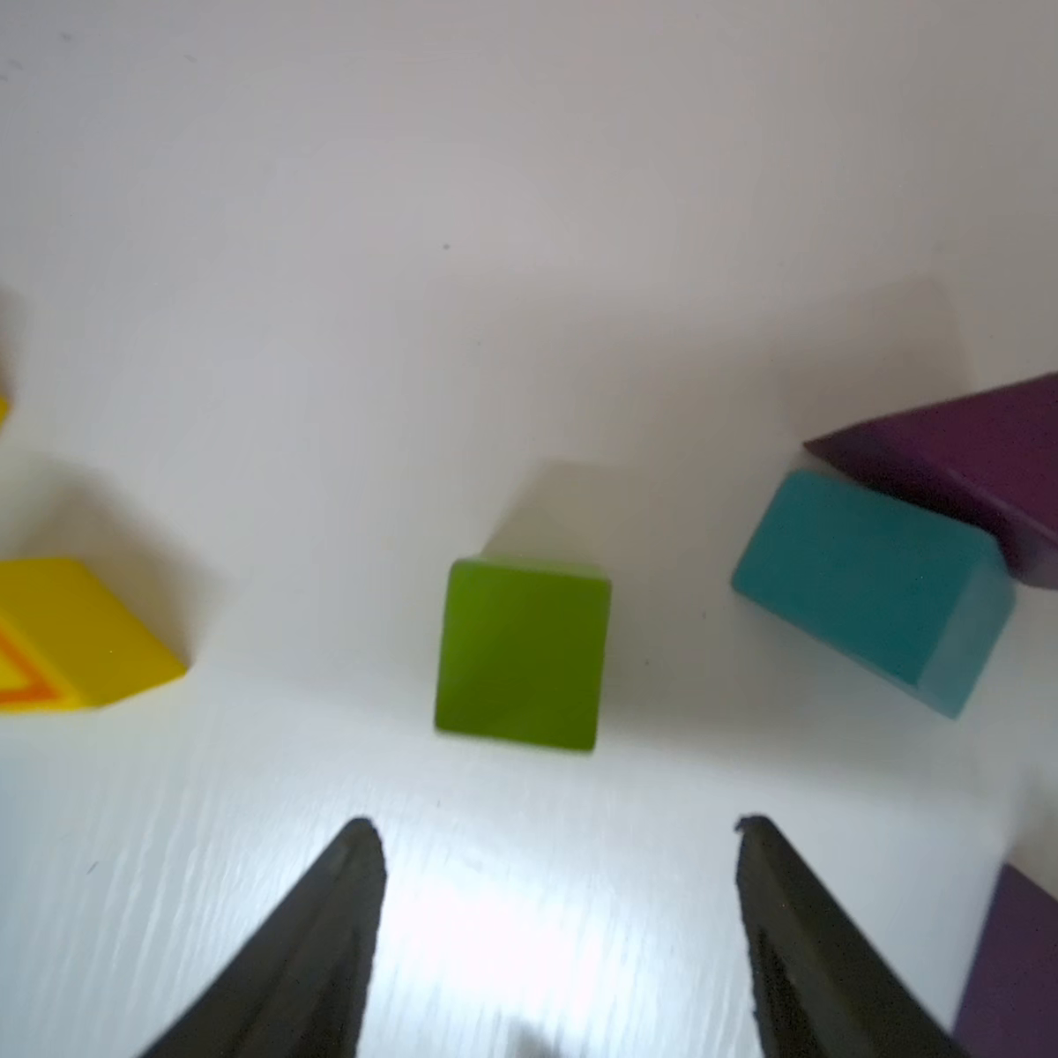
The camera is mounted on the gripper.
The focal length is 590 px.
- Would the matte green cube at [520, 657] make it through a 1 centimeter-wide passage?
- no
